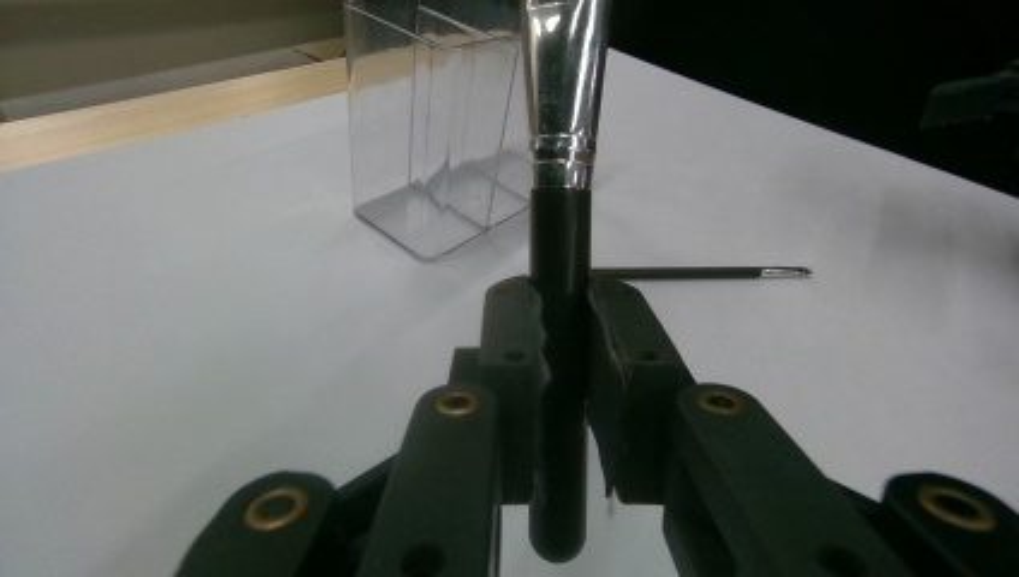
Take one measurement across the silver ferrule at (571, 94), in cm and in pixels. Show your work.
Real span ≈ 1.1 cm
Edges: (529, 94), (599, 94)
Apparent span = 599 - 529 = 70 px
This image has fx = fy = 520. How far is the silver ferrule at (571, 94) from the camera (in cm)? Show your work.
Depth = focal length * real span / apparent span = 520 * 1.1 / 70 = 8.2 cm
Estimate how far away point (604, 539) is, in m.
0.164
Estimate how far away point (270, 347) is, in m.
0.197
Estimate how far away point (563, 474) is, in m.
0.089
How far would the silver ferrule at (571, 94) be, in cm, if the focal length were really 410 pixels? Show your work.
Depth = focal length * real span / apparent span = 410 * 1.1 / 70 = 6.4 cm
